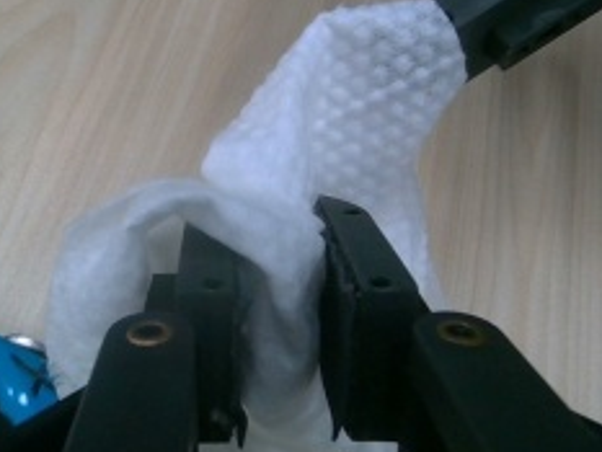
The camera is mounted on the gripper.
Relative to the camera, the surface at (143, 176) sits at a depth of 16.4 cm.
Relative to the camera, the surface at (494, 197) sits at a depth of 20.0 cm.
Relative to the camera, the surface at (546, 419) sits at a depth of 5.4 cm.
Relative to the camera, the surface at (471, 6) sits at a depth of 9.4 cm.
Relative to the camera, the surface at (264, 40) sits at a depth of 20.3 cm.
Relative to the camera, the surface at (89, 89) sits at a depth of 17.2 cm.
